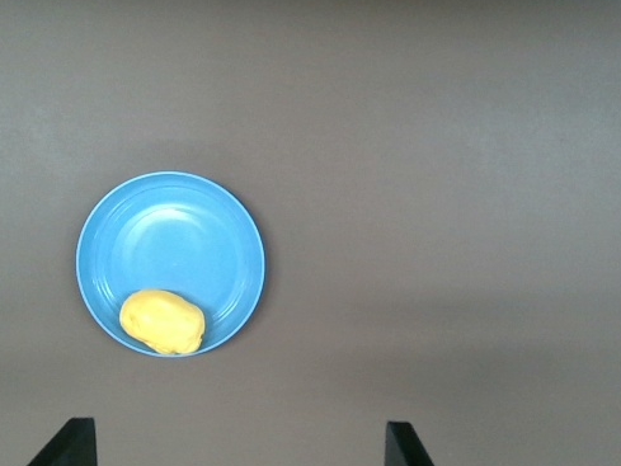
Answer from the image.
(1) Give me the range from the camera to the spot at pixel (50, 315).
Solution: Around 525 millimeters.
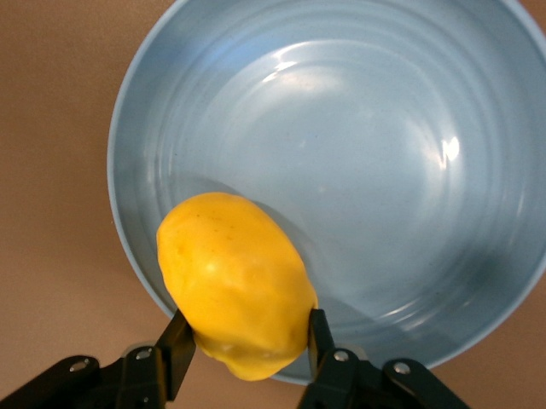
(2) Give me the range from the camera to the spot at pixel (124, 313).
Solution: Around 203 millimeters.
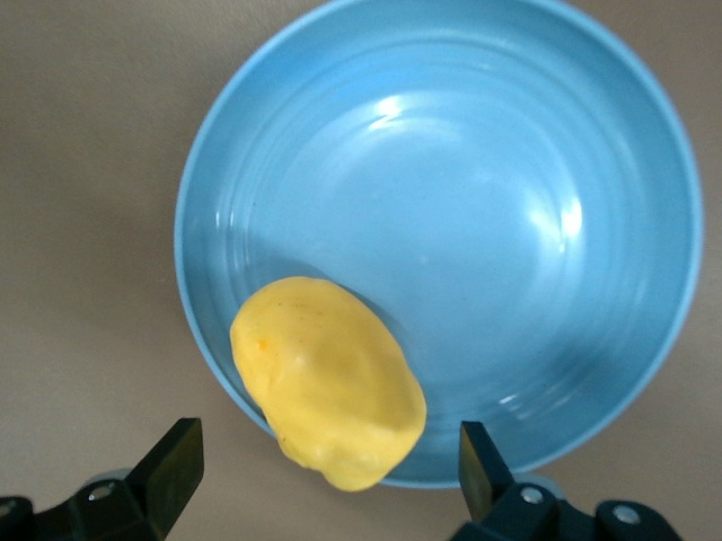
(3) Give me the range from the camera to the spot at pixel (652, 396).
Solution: Around 203 millimeters.
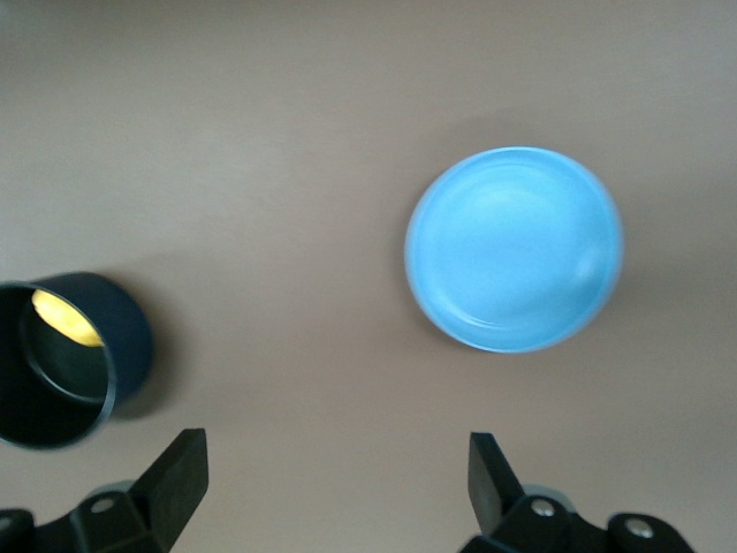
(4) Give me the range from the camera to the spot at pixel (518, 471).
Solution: Around 493 millimeters.
